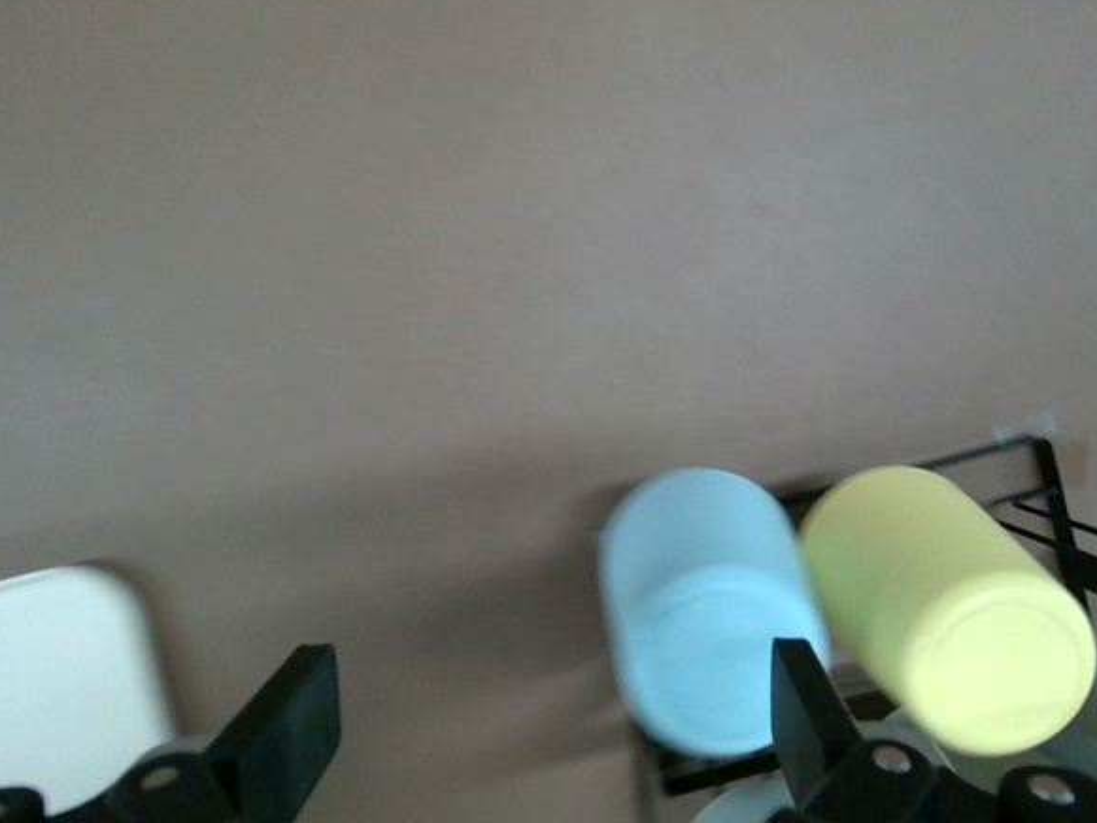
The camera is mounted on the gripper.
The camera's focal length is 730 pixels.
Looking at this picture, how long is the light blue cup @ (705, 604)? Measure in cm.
Approximately 10.3 cm
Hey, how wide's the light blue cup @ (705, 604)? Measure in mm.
Approximately 65 mm
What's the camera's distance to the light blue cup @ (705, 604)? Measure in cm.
Approximately 21.5 cm
